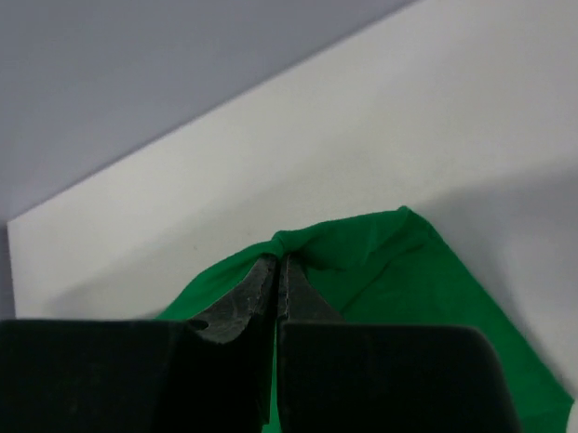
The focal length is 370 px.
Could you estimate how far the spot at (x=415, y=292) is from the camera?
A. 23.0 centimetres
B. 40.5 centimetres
A
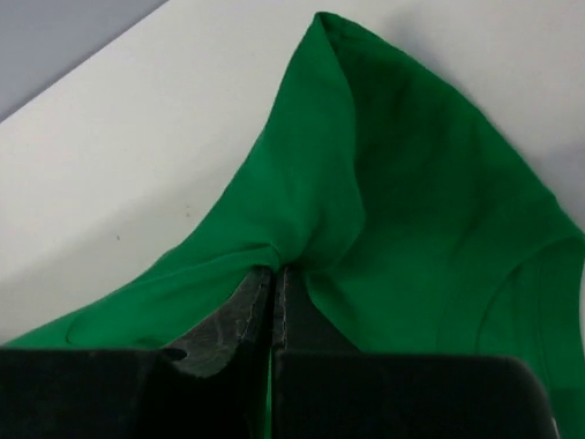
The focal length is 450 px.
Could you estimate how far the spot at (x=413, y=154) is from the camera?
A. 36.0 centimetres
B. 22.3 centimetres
B
